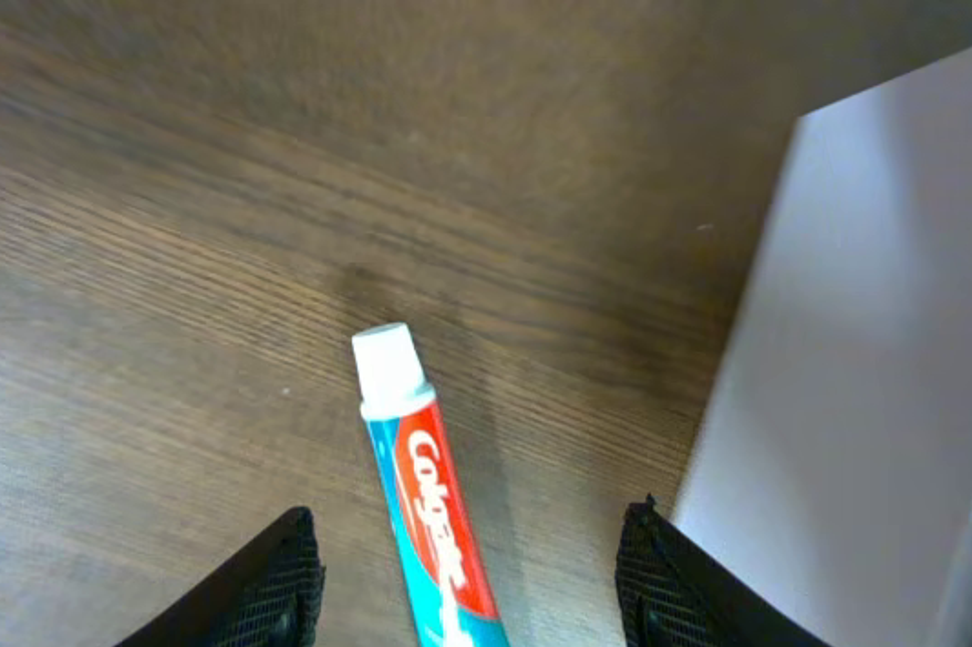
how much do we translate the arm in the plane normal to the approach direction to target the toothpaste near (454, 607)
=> left: 0.4cm / down: 6.6cm
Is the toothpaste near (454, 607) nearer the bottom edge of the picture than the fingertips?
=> yes
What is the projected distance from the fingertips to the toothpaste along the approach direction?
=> 4.0cm
